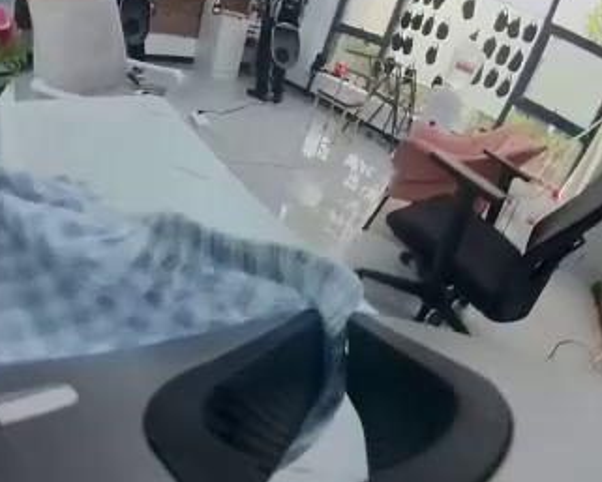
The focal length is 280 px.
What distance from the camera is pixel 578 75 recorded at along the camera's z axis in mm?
1629

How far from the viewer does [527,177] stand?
0.95 metres

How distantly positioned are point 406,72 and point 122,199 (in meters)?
3.41

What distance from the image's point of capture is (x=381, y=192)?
209.8 centimetres

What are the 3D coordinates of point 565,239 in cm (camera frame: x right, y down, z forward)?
(69.2, 3.4, 57.0)

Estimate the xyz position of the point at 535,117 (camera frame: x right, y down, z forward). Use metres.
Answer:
(2.391, -1.160, 2.099)

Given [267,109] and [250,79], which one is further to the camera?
[250,79]

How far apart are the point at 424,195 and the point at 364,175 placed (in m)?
0.90

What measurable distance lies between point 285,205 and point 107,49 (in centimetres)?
120.8

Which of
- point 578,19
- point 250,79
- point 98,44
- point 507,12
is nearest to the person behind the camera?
point 98,44

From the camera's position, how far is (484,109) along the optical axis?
2428 millimetres

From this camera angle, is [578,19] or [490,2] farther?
[490,2]

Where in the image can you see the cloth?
(92, 267)

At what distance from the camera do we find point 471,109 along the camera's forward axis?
2524mm

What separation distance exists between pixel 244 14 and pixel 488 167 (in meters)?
3.86

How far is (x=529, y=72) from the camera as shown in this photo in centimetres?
194.5

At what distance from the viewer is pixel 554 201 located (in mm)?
1768

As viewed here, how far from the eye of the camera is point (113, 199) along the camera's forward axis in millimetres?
243

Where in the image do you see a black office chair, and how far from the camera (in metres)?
(494, 271), 0.858 metres
